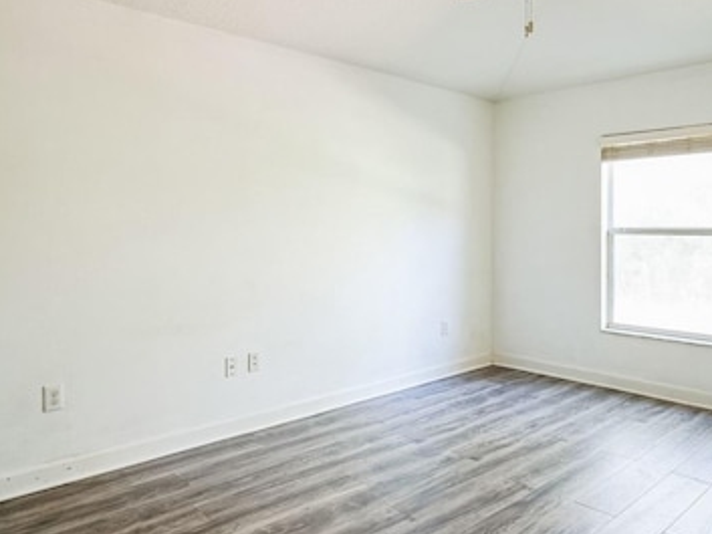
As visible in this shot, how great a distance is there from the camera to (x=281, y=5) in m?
3.07

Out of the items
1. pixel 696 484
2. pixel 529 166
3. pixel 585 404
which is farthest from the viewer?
pixel 529 166

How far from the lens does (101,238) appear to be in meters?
3.13

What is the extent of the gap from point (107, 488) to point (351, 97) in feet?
9.56

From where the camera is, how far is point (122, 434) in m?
3.25

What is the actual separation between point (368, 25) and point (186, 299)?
6.43 ft

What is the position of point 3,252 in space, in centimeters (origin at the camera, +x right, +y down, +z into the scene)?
(-169, -8, 285)

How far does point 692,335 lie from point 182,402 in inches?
142

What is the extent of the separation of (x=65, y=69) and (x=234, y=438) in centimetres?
229

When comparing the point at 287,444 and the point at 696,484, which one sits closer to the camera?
the point at 696,484

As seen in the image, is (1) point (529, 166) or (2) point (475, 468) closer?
(2) point (475, 468)

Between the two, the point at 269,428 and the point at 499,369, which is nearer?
the point at 269,428

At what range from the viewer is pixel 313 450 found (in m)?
3.40

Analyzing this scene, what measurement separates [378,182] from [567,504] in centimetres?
260

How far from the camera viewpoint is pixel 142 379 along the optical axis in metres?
3.32

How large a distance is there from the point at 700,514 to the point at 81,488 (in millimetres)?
2919

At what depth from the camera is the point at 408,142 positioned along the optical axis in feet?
15.2

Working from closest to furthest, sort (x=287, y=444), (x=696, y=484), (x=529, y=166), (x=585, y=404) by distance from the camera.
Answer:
(x=696, y=484), (x=287, y=444), (x=585, y=404), (x=529, y=166)

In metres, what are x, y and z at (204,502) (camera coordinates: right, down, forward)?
(-0.70, 1.09, 2.80)

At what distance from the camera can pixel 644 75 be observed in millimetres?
4249

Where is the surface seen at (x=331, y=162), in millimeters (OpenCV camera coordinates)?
(-166, -767, 4116)

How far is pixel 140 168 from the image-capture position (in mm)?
3244

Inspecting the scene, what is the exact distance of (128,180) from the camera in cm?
321
